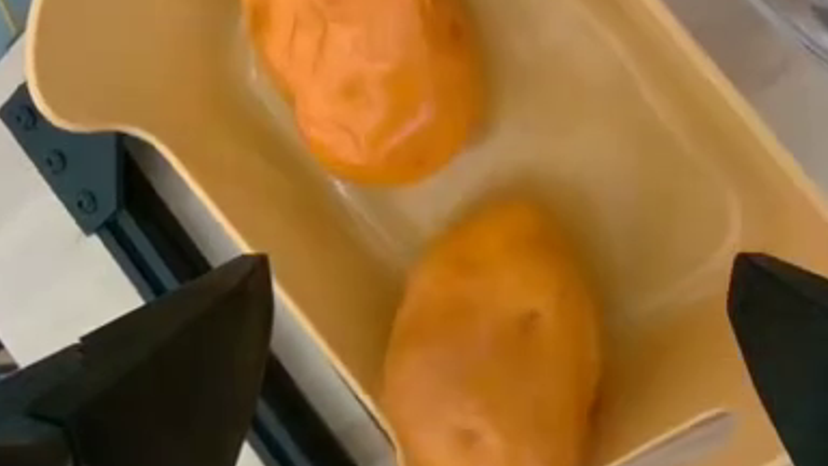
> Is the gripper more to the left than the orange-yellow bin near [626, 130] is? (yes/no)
Yes
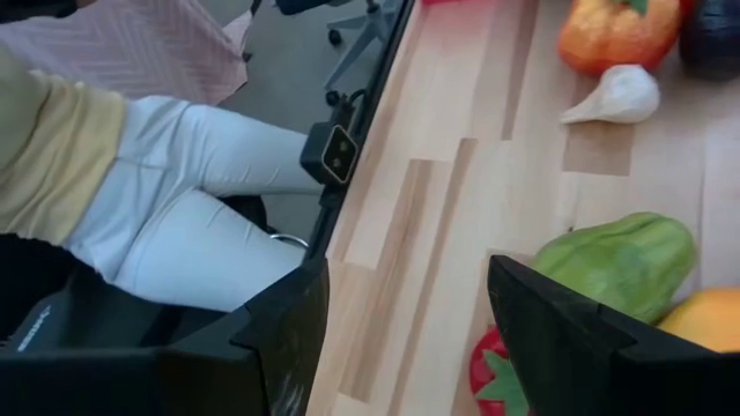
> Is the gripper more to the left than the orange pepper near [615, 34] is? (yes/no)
Yes
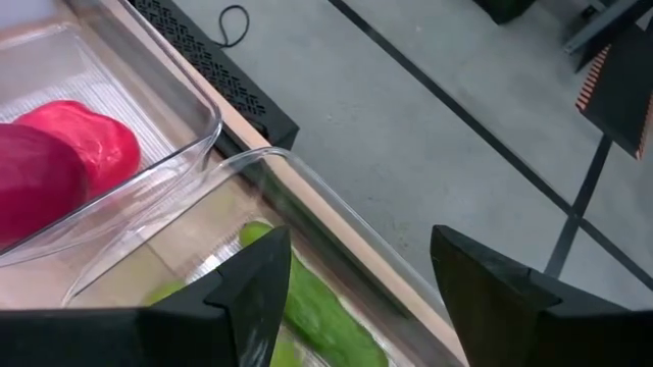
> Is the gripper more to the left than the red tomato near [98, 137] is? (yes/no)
No
